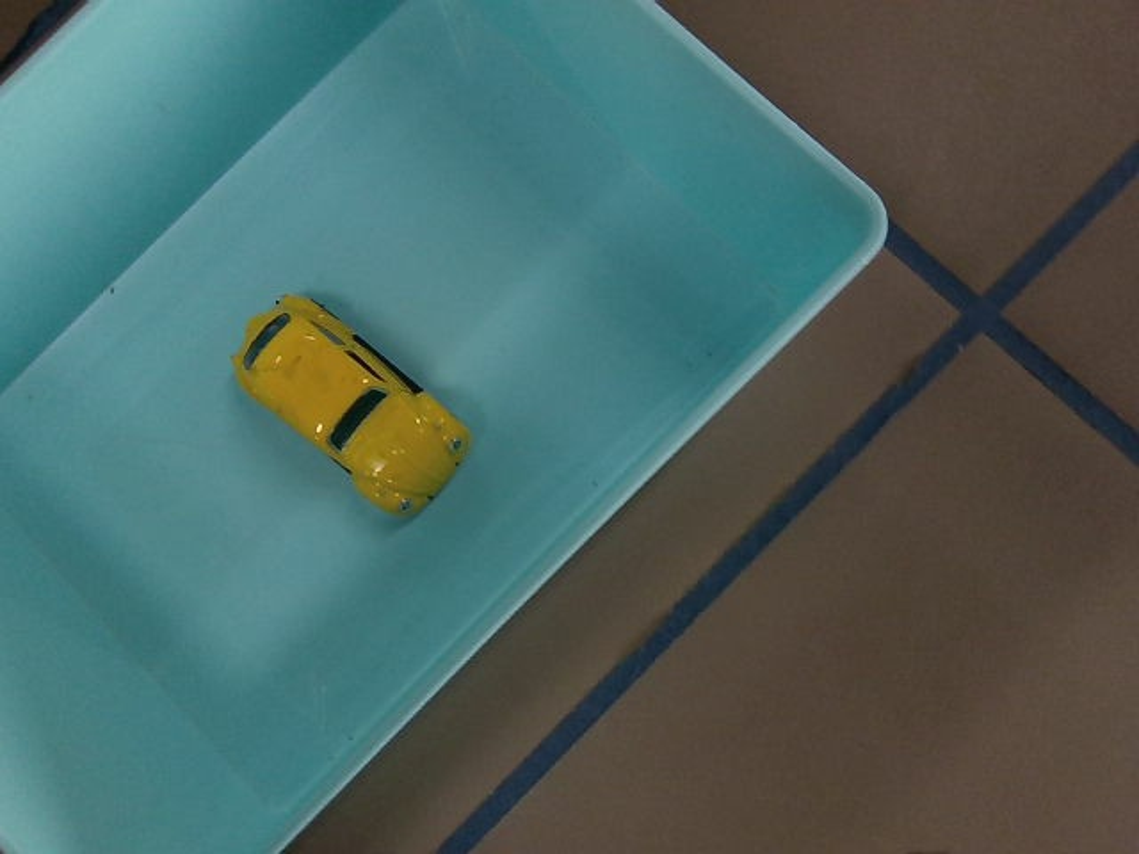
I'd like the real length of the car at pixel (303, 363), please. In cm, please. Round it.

about 10 cm

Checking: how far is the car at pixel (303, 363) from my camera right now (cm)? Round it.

about 32 cm

